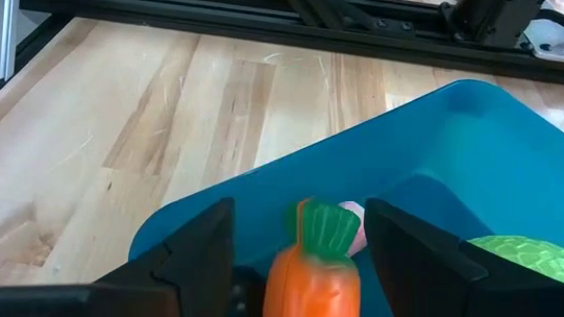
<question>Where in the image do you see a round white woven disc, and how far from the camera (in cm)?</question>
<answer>This image doesn't seem to have a round white woven disc in it.</answer>
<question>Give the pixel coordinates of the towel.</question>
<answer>I can't tell, because I don't see any towel.</answer>
<question>Depth of the spot at pixel <251, 88> from the viewer?</question>
<answer>~25.3 centimetres</answer>
<question>The carrot and the spot at pixel <461, 184>: which is further from the camera?</question>
<answer>the spot at pixel <461, 184></answer>
